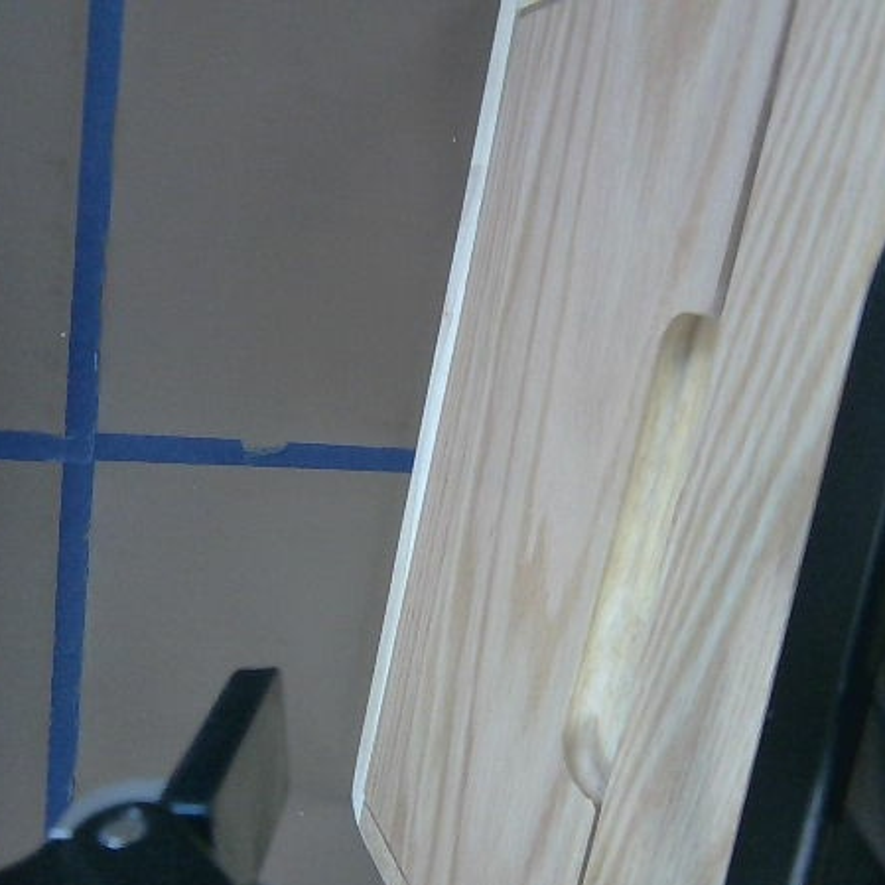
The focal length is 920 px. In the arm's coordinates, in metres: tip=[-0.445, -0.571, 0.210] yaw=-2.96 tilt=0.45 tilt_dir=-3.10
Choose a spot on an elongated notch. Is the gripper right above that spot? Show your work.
Elongated notch: at (635, 592)
Going straight down, the gripper lands at: (292, 444)
Offset right in the picture ~ 0.048 m
Offset up in the picture ~ -0.010 m
Picture right, in the arm's axes = (cos(yaw), sin(yaw)) = (cos(-2.96), sin(-2.96)) = (-0.984, -0.181)
Picture up, in the arm's axes = (-sin(yaw), cos(yaw)) = (0.181, -0.984)
Move = offset right * picture right + offset up * picture up = 0.048 * (-0.984, -0.181) + (-0.010) * (0.181, -0.984) = (-0.049, 0.001) m
Goal = tip + move = (-0.445, -0.571) + (-0.049, 0.001) = (-0.494, -0.570) m
Length of the move = sqrt((-0.049)**2 + 0.001**2) = 0.049 m
Lined up (within 0.02 m)? 0.049 >= 0.02, so no
